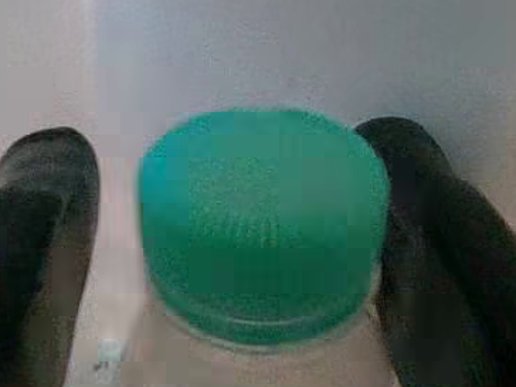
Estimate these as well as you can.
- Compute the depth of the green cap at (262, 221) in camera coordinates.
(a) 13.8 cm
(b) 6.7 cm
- b
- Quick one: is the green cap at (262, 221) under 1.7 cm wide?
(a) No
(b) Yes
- a
